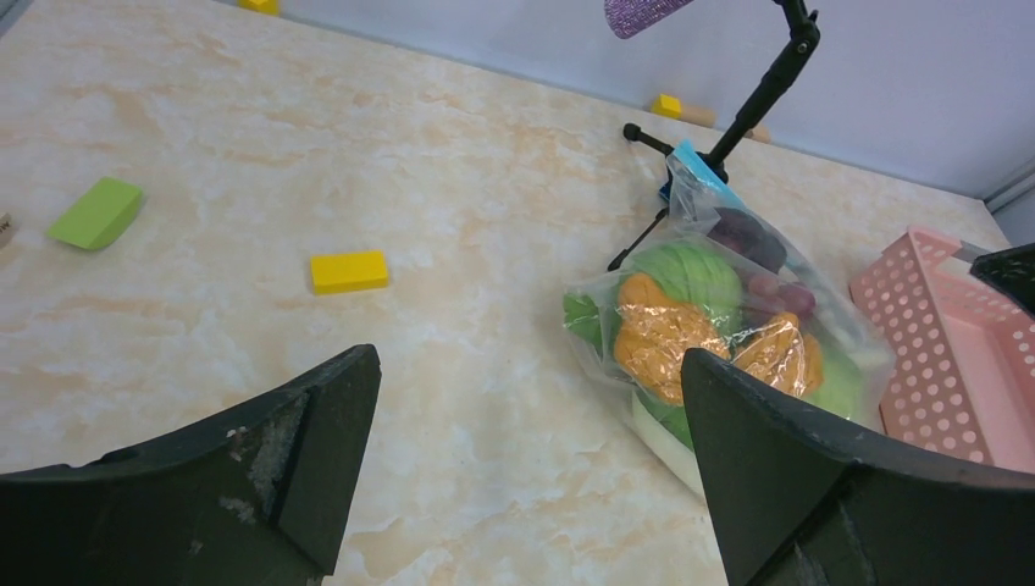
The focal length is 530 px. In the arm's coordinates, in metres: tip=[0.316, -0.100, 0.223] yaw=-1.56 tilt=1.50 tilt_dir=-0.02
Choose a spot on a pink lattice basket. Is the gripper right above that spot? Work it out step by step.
Pink lattice basket: pixel (957, 403)
Going straight down, the gripper lands at: (419, 521)
Error right in the picture ≈ 0.384 m
Error up in the picture ≈ 0.091 m
Picture right, in the arm's axes = (cos(yaw), sin(yaw)) = (cos(-1.56), sin(-1.56)) = (0.011, -1.000)
Picture up, in the arm's axes = (-sin(yaw), cos(yaw)) = (1.000, 0.011)
Move = error right × picture right + error up × picture up = 0.384 × (0.011, -1.000) + 0.091 × (1.000, 0.011) = (0.095, -0.383) m
Target = tip + move = (0.316, -0.100) + (0.095, -0.383) = (0.411, -0.483) m
Length of the move = √(0.095² + (-0.383)²) = 0.395 m
Lined up (within 0.02 m)? 0.395 ≥ 0.02, so no
